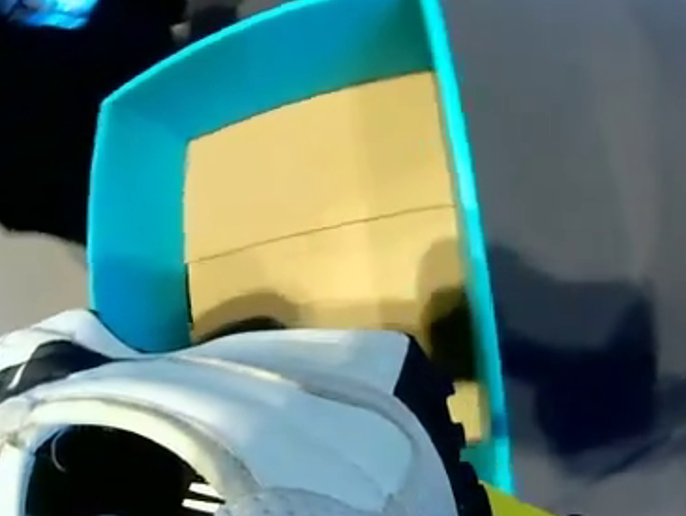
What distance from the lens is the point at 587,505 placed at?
26.8cm

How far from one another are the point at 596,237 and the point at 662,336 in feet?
0.372

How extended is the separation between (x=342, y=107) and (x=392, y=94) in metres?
0.051

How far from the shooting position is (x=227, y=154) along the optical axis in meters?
0.417

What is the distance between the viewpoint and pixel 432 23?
220 mm

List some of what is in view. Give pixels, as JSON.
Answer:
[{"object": "white shoe", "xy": [302, 456]}]

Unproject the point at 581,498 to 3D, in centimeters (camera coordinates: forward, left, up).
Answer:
(27.2, -21.9, -22.2)

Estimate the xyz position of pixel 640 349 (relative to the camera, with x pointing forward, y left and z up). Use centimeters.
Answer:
(27.4, -26.2, -7.4)

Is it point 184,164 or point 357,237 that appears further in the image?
point 184,164

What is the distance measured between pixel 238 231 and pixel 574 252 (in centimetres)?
32.1

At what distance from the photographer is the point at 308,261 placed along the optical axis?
1.224ft

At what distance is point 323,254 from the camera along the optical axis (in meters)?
0.369

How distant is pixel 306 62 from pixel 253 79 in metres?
0.052

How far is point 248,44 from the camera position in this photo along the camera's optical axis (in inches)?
11.42

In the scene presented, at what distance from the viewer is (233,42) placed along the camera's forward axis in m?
0.284

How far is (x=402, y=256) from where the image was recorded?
0.346m

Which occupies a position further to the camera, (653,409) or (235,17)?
(235,17)

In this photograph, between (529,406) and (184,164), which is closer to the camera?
(529,406)
